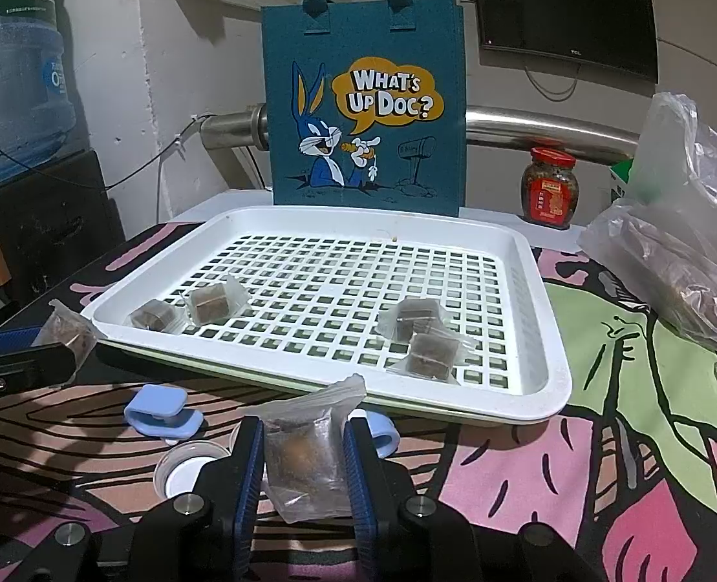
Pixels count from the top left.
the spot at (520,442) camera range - 7.4 inches.
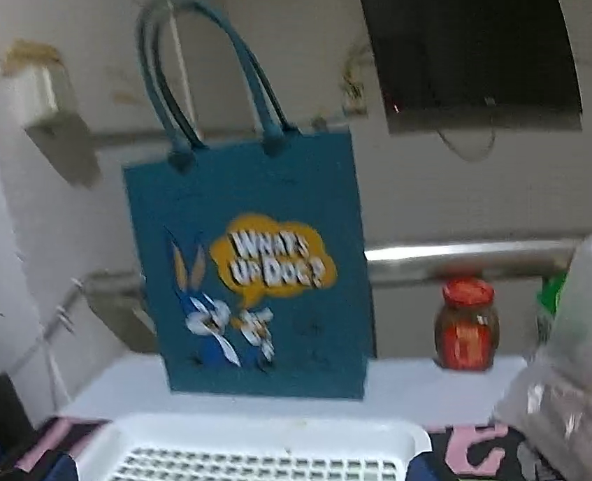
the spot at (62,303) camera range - 22.2 inches.
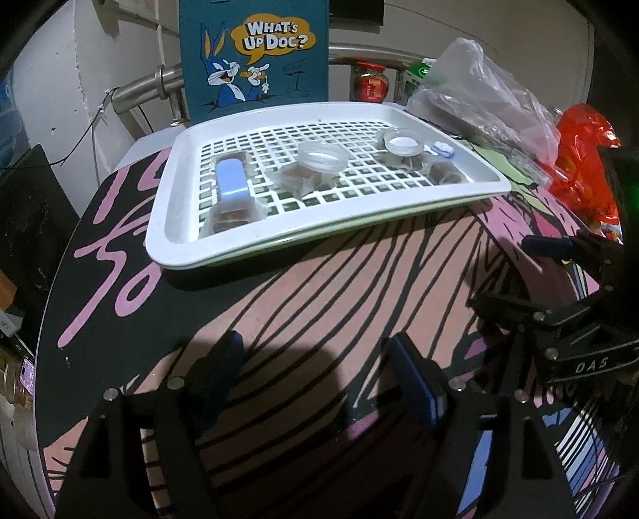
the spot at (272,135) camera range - 10.5 inches.
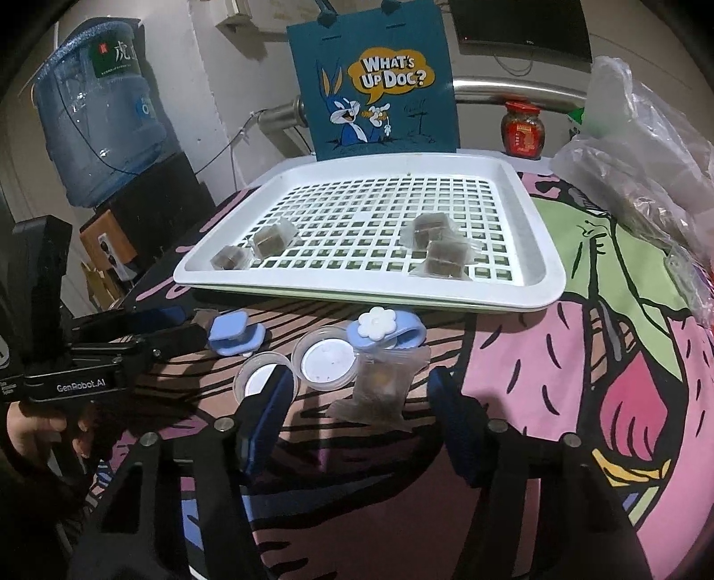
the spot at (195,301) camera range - 9.4 inches.
